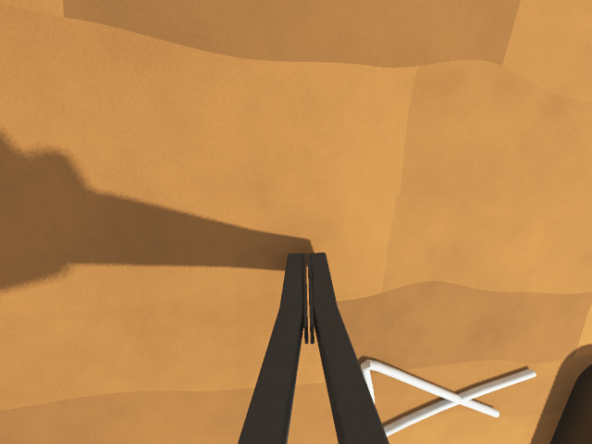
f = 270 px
Query: distance camera the spot at pixel (x=548, y=361)
Answer in m. Round it. Number only.
Result: 0.18
Query: Looking at this photo, is the spot at pixel (x=382, y=122) or the spot at pixel (x=471, y=231) farther from where the picture was taken?
Result: spot at pixel (x=471, y=231)
Query: What's the distance to the spot at pixel (x=570, y=359) from the camera position, in m? Round it. Number only.
Result: 0.18
Query: What is the direct line distance between the spot at pixel (x=419, y=196) and the spot at pixel (x=548, y=361), in m? Round it. Number only.
Result: 0.16
Query: Depth of the spot at pixel (x=419, y=196) from the viewer, in m? Round it. Number only.
Result: 0.12
